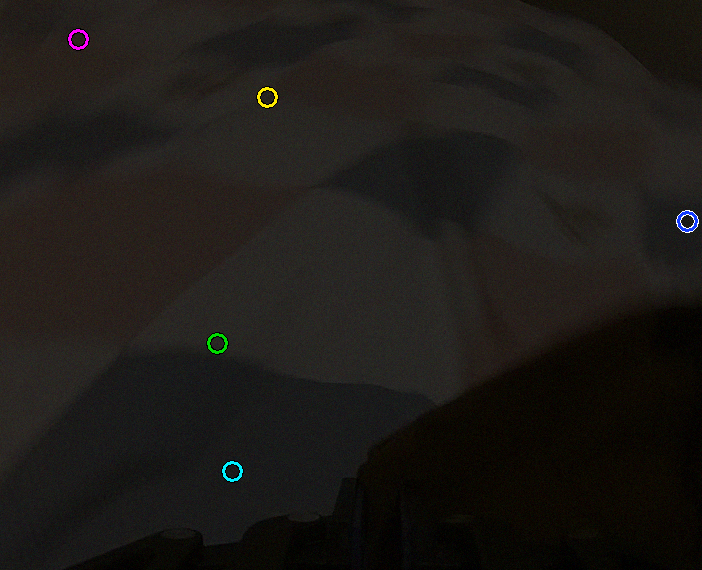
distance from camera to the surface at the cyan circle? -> The camera is 18.6 centimetres from the surface at the cyan circle.
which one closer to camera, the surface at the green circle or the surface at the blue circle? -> The surface at the green circle is the nearer one.
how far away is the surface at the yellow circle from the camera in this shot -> Looks like 40.8 centimetres.
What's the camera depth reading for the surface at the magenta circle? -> Estimated at 46.1 centimetres.
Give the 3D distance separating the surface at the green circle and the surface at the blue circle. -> Best guess: 39.8 centimetres.
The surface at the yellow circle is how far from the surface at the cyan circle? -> About 30.3 centimetres.
